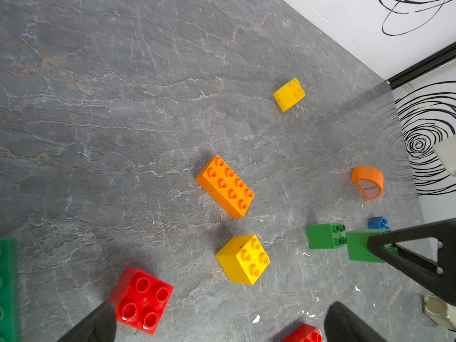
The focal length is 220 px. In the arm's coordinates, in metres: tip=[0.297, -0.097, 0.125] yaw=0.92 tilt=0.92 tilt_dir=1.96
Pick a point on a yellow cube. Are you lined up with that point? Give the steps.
Yellow cube: pixel (242, 258)
Where the gripper would land if it went straight down: (163, 288)
Offset right in the picture ≈ 0.073 m
Offset up in the picture ≈ 0.018 m
Picture right, in the arm's axes = (cos(yaw), sin(yaw)) = (cos(0.92), sin(0.92)) = (0.606, 0.796)
Picture up, in the arm's axes = (-sin(yaw), cos(yaw)) = (-0.796, 0.606)
Move = offset right * picture right + offset up * picture up = 0.073 * (0.606, 0.796) + 0.018 * (-0.796, 0.606) = (0.030, 0.069) m
Target = tip + move = (0.297, -0.097) + (0.030, 0.069) = (0.327, -0.028) m
Distance to move = sqrt(0.030^2 + 0.069^2) = 0.075 m
Lined up (within 0.02 m)? 0.075 >= 0.02, so no
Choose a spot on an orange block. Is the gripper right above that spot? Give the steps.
Orange block: pixel (216, 178)
Where the gripper would land if it went straight down: (163, 288)
Offset right in the picture ≈ 0.058 m
Offset up in the picture ≈ 0.094 m
Picture right, in the arm's axes = (cos(yaw), sin(yaw)) = (cos(0.92), sin(0.92)) = (0.606, 0.796)
Picture up, in the arm's axes = (-sin(yaw), cos(yaw)) = (-0.796, 0.606)
Move = offset right * picture right + offset up * picture up = 0.058 * (0.606, 0.796) + 0.094 * (-0.796, 0.606) = (-0.040, 0.103) m
Target = tip + move = (0.297, -0.097) + (-0.040, 0.103) = (0.257, 0.006) m
Distance to move = sqrt((-0.040)^2 + 0.103^2) = 0.110 m
Lined up (within 0.02 m)? 0.110 >= 0.02, so no
